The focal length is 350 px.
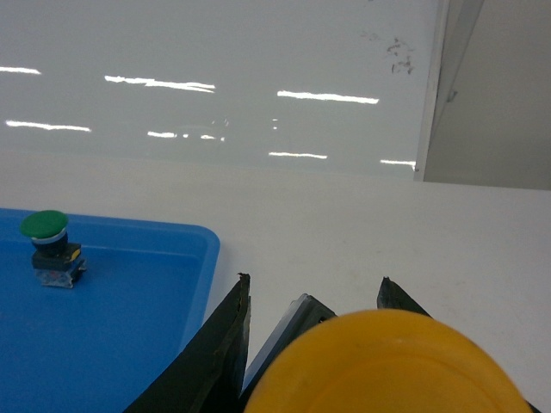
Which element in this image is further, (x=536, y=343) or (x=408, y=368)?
(x=536, y=343)

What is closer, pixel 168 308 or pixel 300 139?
pixel 168 308

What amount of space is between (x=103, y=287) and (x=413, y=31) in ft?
2.015

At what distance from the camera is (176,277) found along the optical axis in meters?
0.384

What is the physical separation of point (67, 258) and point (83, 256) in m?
0.035

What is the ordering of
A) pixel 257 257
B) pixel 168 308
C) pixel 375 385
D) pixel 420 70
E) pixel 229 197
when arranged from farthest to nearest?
pixel 420 70
pixel 229 197
pixel 257 257
pixel 168 308
pixel 375 385

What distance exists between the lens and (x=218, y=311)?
0.083 m

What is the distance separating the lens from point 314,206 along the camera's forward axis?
1.760 ft

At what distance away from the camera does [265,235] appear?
46.5cm

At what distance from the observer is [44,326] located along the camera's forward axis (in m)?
0.320

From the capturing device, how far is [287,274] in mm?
413

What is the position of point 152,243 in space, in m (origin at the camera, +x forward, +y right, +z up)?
(0.410, -0.156, -0.035)

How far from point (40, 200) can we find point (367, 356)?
548mm

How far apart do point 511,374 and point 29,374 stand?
443 mm

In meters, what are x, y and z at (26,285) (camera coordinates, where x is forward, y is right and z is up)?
(0.353, -0.265, -0.073)

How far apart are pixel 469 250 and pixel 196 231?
380mm

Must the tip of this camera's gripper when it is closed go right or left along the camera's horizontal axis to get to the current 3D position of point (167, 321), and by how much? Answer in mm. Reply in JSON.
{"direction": "left", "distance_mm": 123}

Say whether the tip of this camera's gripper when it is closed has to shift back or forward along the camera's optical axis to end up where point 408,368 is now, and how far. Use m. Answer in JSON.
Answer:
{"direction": "back", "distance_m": 0.038}

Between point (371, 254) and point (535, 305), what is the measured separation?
20.2cm

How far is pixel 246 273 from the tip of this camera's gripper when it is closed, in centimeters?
31.2

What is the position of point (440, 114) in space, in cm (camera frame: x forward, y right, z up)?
(67.2, 30.4, 19.7)

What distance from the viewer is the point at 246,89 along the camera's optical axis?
23.35 inches

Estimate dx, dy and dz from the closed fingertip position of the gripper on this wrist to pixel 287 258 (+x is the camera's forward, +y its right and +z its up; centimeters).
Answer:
(33.4, -0.5, -3.2)

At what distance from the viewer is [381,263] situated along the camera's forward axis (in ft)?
1.480

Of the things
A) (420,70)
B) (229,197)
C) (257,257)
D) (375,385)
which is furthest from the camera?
(420,70)

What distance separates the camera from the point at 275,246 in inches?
17.72
